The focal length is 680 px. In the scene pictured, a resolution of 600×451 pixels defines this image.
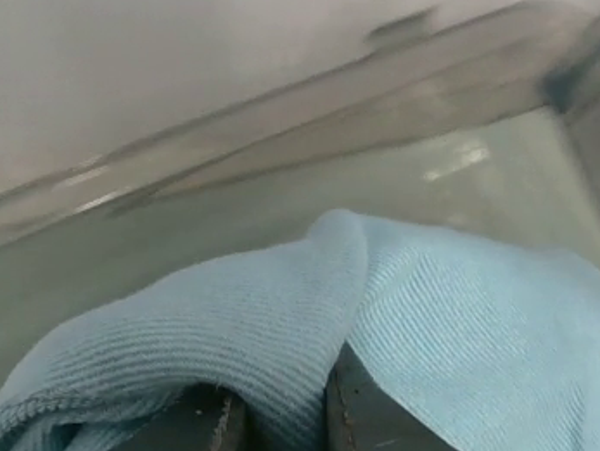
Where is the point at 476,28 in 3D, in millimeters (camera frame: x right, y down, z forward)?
(83, -92, 323)

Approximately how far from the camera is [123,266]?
31.6 centimetres

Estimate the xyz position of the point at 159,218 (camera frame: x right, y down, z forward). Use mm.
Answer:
(-68, -3, 327)

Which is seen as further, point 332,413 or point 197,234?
point 197,234

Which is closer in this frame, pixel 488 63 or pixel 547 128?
pixel 488 63

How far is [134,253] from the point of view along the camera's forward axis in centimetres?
31.9

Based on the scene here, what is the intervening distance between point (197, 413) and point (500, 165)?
343mm

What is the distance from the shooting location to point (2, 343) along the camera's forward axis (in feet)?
0.96

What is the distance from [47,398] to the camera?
103 mm

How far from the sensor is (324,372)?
0.353 feet

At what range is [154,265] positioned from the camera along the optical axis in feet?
1.05

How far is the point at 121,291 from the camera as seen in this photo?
31.3 centimetres

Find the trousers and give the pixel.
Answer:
(426, 325)

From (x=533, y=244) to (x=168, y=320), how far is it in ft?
1.06

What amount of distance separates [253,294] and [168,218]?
0.22m

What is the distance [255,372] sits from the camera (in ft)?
0.33

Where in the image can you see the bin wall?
(166, 178)

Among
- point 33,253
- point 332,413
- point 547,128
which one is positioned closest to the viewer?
point 332,413
